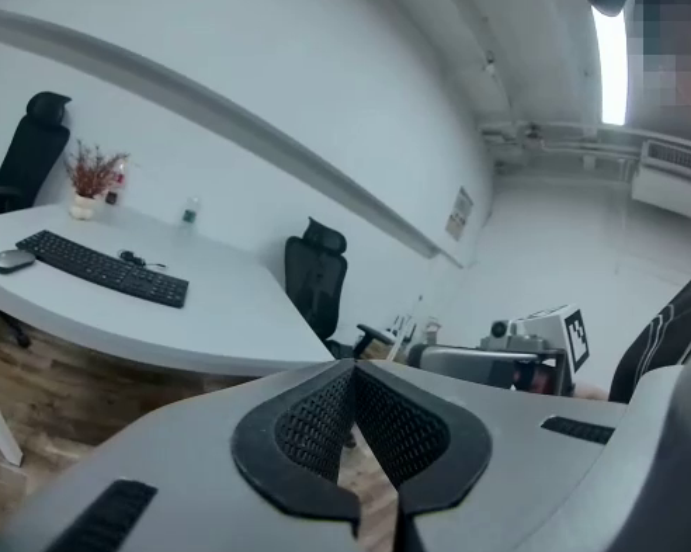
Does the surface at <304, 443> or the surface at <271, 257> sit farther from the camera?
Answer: the surface at <271, 257>
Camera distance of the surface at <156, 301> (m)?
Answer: about 0.38 m
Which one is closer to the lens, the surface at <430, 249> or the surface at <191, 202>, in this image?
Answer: the surface at <191, 202>
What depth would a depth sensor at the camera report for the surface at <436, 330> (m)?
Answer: about 2.28 m
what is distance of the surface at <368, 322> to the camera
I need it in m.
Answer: about 2.14 m
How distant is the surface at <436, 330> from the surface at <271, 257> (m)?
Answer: about 1.92 m
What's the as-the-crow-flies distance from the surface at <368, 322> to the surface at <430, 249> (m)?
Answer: about 1.08 m
